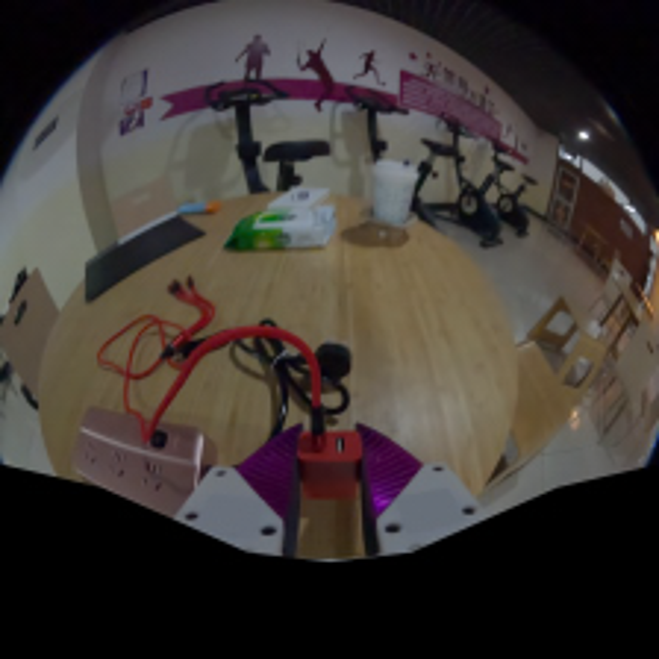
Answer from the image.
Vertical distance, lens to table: 218 millimeters
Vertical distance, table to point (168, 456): 34 millimeters
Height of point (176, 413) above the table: 0 millimeters
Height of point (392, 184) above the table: 119 millimeters
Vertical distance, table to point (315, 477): 62 millimeters
